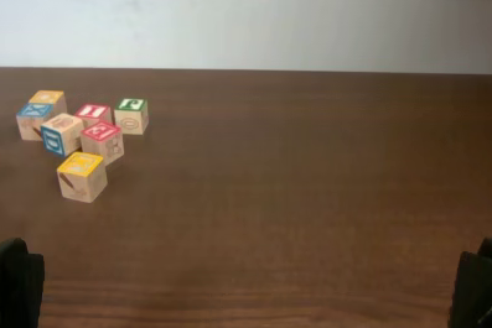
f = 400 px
**Question:** Which side should I shove the yellow-faced cube at (x=81, y=171) from, right or left, so it slides out of the frame across the more distant side edge? Return JSON.
**Answer:** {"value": "left"}

**Question:** For the longest reach from an image edge to the yellow-faced cube at (x=81, y=171), should the arm enter from the left or right edge? Return JSON.
**Answer:** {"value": "right"}

**Question:** With y measured upward from the image's bottom edge, which of the yellow-faced cube at (x=81, y=171) or the green-and-white-faced small wooden cube at (x=130, y=113) comes first when sorting by y ascending? Return JSON.
**Answer:** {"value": "the yellow-faced cube"}

